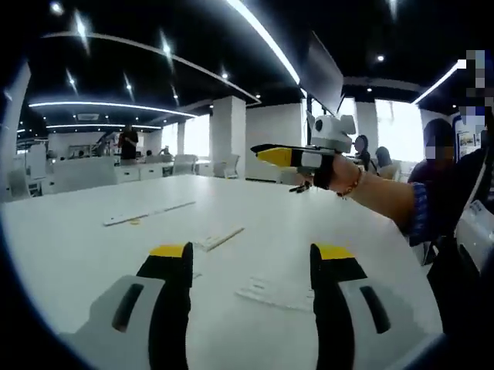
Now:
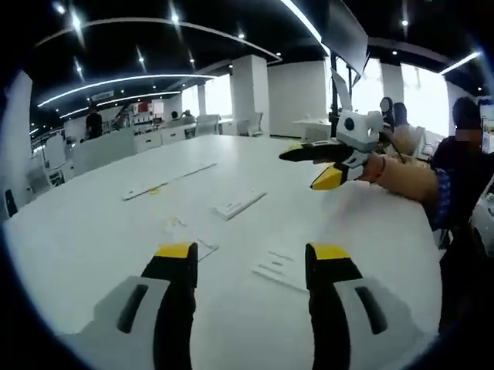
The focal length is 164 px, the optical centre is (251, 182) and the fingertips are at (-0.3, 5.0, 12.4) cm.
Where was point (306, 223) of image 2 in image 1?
[286, 251]
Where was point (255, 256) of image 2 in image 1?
[237, 281]
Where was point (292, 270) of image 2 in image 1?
[275, 291]
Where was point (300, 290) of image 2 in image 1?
[286, 308]
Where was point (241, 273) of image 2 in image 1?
[225, 295]
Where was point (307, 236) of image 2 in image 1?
[288, 260]
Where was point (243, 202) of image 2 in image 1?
[222, 236]
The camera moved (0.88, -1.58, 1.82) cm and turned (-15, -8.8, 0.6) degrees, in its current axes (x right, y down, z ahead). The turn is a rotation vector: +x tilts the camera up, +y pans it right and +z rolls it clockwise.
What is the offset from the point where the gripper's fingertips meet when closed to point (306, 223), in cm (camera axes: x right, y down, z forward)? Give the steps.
In image 1: (286, 251)
Lens distortion: too large to triangulate
Estimated depth ~ 23.1 cm
Right of the camera ~ 8.3 cm
Down from the camera ~ 6.3 cm
From the fingertips = (right, down, depth) - fingertips = (8.3, 6.3, 23.1) - (-0.3, 5.0, 12.4) = (8.6, 1.3, 10.7) cm
If I closed now, would that point be between the fingertips? no
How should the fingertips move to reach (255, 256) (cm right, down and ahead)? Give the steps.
In image 1: (237, 281)
Lens distortion: too large to triangulate
Estimated depth ~ 18.1 cm
Right of the camera ~ 0.4 cm
Down from the camera ~ 8.9 cm
From the fingertips = (right, down, depth) - fingertips = (0.4, 8.9, 18.1) - (-0.3, 5.0, 12.4) = (0.7, 3.9, 5.7) cm
If I closed now, would that point be between the fingertips? no
